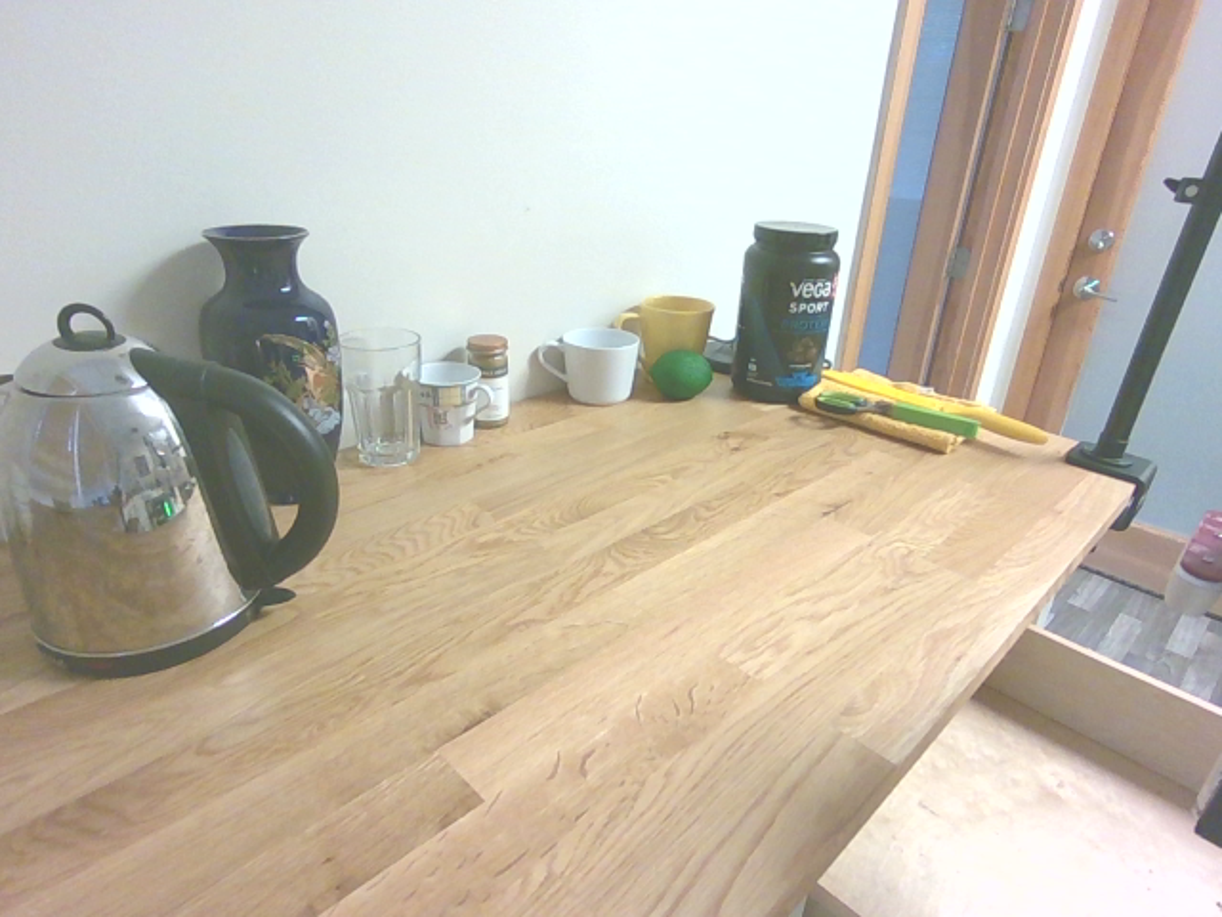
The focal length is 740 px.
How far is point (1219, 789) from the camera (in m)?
0.436
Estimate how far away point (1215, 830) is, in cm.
44.7
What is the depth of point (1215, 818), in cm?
44.4
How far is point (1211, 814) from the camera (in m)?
0.445
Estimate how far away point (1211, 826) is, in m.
0.448
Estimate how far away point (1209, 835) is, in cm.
45.1
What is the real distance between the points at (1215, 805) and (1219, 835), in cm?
2.3
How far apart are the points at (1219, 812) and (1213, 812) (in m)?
0.003
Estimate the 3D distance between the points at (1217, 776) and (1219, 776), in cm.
0.1
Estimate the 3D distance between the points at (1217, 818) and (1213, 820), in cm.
0.3
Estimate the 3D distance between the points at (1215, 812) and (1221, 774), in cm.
5.0
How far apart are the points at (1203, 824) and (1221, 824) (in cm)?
0.9
